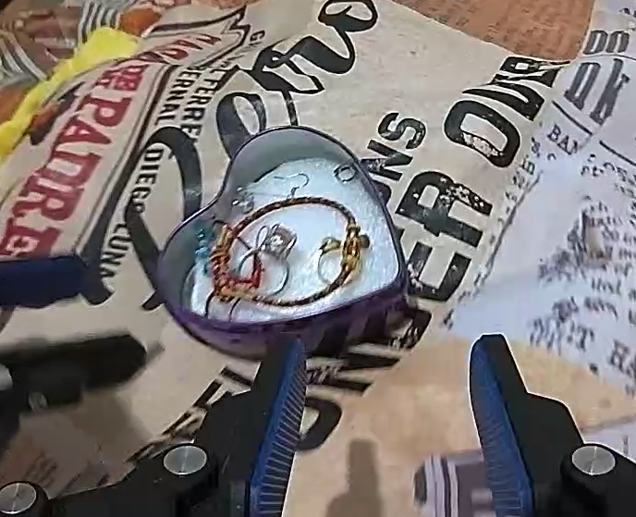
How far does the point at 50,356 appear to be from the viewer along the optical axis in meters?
0.145

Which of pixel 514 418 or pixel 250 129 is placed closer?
pixel 514 418

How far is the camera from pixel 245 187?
266 mm

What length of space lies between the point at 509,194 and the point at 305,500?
177 millimetres

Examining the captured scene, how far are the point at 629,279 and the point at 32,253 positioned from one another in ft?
0.932

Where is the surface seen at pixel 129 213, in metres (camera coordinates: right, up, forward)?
(-0.101, 0.023, 0.294)

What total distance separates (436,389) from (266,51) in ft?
0.843

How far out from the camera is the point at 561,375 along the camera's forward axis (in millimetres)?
190

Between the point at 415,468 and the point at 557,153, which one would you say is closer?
the point at 415,468

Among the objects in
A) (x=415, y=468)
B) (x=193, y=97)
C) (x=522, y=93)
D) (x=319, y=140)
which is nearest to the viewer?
(x=415, y=468)

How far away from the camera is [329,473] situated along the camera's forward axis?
0.179 meters

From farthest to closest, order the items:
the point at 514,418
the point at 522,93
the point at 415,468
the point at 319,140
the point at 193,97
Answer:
1. the point at 193,97
2. the point at 522,93
3. the point at 319,140
4. the point at 415,468
5. the point at 514,418

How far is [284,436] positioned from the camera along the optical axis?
3.89 inches

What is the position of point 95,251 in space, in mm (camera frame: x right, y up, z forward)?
(-117, 2, 284)

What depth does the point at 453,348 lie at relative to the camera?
211 millimetres

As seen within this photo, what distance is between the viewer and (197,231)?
250 mm

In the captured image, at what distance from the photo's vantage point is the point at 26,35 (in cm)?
84.9

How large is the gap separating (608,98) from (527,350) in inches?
7.18

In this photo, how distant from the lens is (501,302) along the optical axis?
0.226 meters

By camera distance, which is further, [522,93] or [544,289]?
[522,93]

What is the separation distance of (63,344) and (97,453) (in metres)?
0.088

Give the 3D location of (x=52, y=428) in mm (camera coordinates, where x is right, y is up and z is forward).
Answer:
(-116, -75, 222)

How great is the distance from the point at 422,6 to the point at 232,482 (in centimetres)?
36.8
